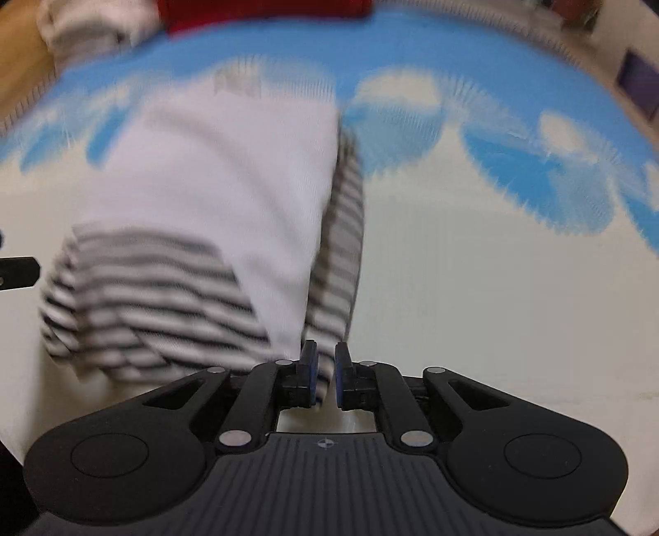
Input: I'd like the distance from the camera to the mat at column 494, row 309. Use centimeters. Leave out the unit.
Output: 22.5
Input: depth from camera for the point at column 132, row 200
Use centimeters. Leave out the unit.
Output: 19.0
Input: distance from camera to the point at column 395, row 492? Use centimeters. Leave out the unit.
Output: 4.2
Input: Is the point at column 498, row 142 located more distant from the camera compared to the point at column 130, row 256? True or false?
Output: True.
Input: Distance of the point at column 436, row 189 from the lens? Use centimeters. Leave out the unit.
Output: 28.8
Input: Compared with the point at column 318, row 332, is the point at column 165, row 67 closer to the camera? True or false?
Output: False.
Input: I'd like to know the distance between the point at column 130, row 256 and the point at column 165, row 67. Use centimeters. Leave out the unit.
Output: 57.4
